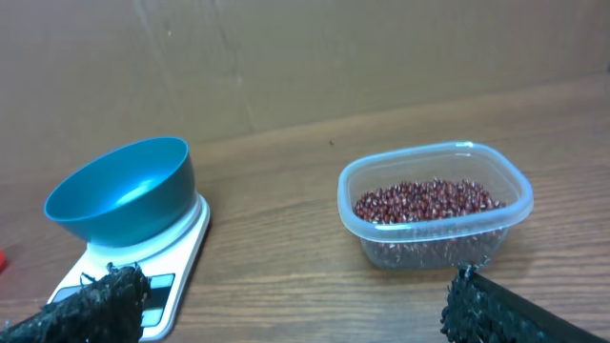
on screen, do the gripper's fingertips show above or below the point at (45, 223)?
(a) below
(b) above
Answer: a
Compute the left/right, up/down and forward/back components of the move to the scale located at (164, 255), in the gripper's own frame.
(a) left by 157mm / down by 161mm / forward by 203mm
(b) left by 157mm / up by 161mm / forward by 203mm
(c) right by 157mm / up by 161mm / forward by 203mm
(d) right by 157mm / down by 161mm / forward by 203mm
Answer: a
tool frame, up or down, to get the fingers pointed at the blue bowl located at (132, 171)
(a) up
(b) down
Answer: b
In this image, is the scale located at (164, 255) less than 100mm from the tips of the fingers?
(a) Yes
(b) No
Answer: b
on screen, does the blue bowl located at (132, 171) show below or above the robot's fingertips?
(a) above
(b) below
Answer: a
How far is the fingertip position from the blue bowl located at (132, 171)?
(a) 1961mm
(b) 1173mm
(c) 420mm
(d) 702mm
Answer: c
